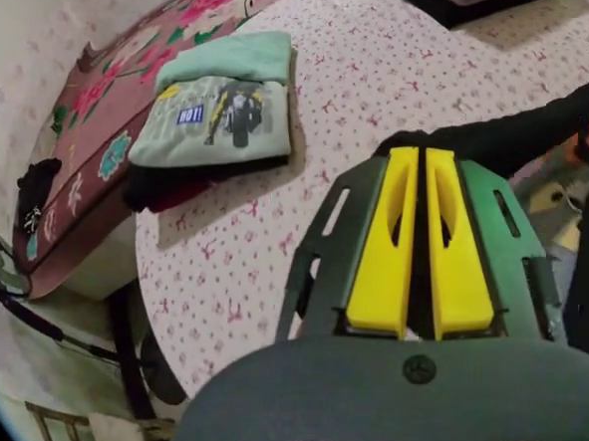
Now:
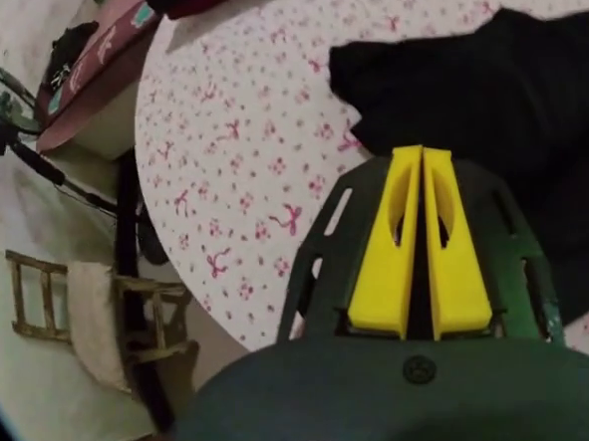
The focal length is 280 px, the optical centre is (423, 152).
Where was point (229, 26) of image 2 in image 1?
[225, 227]
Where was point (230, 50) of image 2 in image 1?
[239, 261]
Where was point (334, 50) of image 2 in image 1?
hidden
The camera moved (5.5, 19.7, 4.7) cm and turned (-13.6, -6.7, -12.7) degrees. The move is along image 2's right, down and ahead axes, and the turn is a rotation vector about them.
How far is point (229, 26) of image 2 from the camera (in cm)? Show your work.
Match in image 1: (225, 227)
Lens distortion: too large to triangulate
Depth by eye: about 43.6 cm
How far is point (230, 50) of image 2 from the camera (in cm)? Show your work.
Match in image 1: (239, 261)
Lens distortion: too large to triangulate
Depth by eye: about 40.8 cm
